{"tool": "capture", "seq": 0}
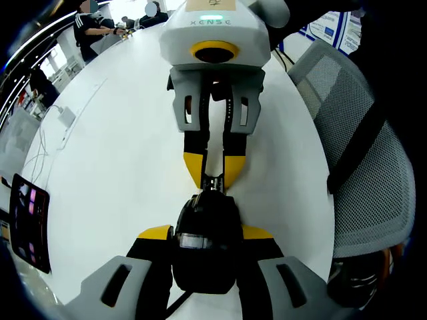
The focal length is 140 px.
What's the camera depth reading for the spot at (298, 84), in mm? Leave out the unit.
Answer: 273
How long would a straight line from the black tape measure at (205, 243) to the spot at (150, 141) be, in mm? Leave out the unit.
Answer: 190
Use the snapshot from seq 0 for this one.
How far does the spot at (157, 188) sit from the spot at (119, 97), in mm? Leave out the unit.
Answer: 269
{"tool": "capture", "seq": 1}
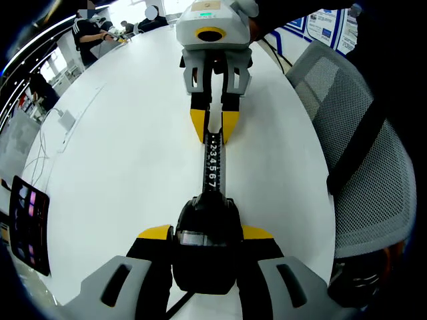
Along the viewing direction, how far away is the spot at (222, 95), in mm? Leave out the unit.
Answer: 165
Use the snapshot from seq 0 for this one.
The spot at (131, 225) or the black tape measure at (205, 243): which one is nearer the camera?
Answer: black tape measure at (205, 243)
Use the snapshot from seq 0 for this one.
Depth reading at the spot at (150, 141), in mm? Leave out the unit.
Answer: 213
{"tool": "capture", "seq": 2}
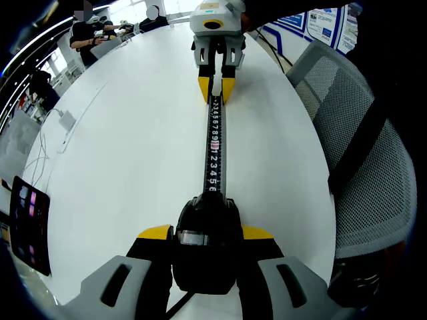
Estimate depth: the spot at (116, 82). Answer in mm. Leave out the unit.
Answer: 335
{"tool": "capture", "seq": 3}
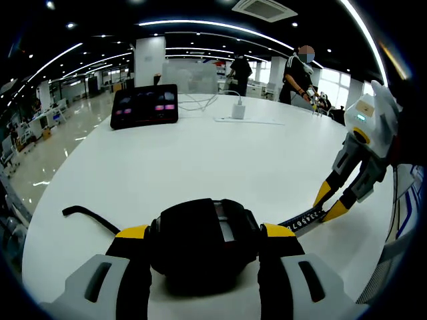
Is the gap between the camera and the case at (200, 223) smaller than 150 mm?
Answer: yes
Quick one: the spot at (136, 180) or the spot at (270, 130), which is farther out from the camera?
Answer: spot at (270, 130)
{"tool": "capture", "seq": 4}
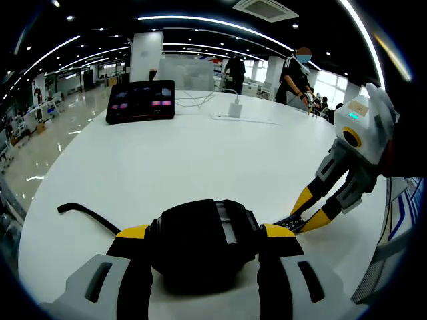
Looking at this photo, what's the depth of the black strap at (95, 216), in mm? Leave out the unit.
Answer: 117
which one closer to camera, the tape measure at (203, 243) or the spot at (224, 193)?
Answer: tape measure at (203, 243)
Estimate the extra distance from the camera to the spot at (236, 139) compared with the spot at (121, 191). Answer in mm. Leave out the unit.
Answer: 183
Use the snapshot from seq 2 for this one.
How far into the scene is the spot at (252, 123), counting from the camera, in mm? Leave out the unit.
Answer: 226
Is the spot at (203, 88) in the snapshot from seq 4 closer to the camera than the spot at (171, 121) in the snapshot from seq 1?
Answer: no
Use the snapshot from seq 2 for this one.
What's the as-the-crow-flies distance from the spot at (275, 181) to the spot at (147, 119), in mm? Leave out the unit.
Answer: 244
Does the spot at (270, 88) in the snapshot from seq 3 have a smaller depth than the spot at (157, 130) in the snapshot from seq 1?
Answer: no
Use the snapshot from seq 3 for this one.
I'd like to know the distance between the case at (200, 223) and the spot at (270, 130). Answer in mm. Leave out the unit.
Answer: 459
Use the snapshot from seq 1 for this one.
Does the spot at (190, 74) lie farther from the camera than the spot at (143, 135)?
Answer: no
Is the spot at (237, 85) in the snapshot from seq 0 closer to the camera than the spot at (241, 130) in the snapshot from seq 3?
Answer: yes
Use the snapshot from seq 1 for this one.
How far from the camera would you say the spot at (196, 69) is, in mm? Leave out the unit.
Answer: 151
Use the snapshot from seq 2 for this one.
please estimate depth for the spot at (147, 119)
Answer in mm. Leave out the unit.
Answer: 240
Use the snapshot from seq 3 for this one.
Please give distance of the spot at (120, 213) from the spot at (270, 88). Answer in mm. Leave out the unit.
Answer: 5999
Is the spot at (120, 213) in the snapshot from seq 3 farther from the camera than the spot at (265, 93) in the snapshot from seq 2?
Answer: no
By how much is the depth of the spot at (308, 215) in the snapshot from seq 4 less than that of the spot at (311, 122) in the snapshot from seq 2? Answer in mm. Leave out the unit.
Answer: 42
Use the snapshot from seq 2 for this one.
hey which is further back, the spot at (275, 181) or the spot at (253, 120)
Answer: spot at (253, 120)
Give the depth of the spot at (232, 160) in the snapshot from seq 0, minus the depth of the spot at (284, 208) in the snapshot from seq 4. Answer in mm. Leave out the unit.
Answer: -54
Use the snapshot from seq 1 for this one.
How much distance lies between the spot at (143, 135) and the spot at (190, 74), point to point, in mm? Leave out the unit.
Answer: 134
